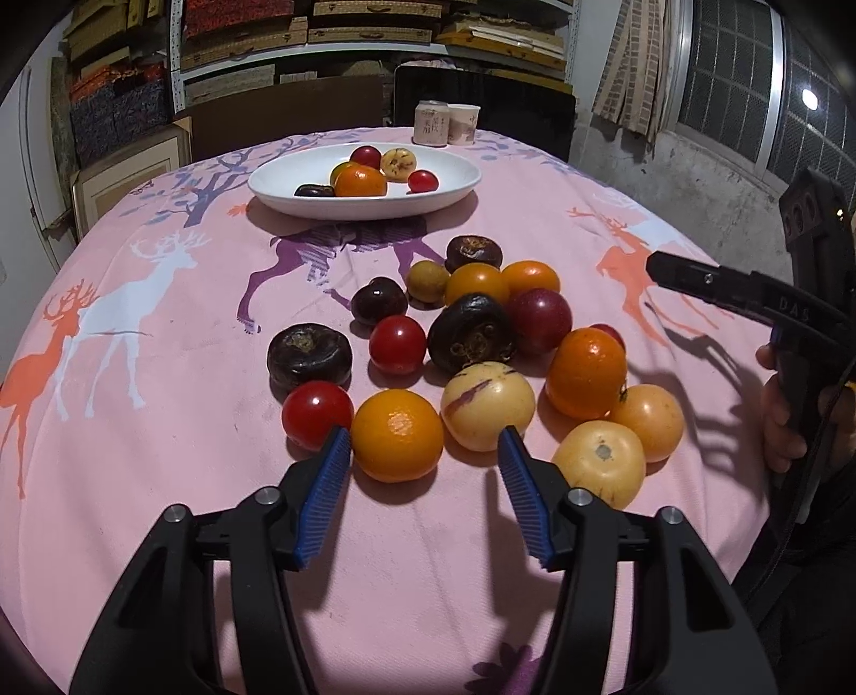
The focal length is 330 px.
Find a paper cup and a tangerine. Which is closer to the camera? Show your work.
Paper cup: pixel (461, 114), depth ≈ 50.1 cm
Tangerine: pixel (396, 430), depth ≈ 11.3 cm
Comparison: 11.3 < 50.1
Closer to the camera: tangerine
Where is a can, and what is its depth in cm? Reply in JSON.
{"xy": [432, 114], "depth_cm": 47.7}
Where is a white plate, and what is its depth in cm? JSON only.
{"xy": [274, 182], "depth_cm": 31.3}
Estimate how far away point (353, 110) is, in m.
1.086
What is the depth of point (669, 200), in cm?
108.1
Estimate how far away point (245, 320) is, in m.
0.185
